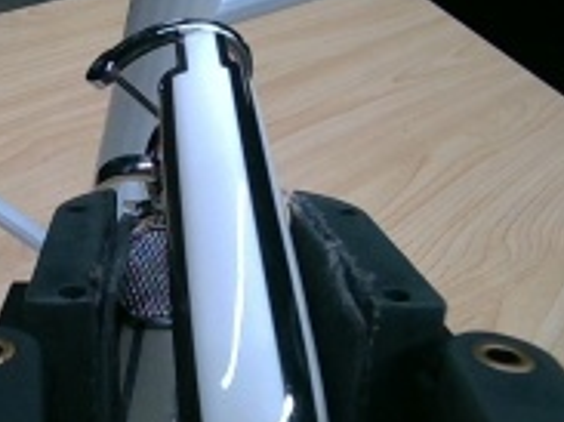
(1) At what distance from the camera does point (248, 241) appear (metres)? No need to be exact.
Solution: The camera is 0.09 metres from point (248, 241).
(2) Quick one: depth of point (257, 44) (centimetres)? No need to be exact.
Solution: The camera is 48 centimetres from point (257, 44).
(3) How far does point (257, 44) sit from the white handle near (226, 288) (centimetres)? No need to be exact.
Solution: Around 42 centimetres.
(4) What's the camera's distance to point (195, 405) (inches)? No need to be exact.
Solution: The camera is 3 inches from point (195, 405).
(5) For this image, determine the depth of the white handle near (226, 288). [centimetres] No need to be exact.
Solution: 8 centimetres.
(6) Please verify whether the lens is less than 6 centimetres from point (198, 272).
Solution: no
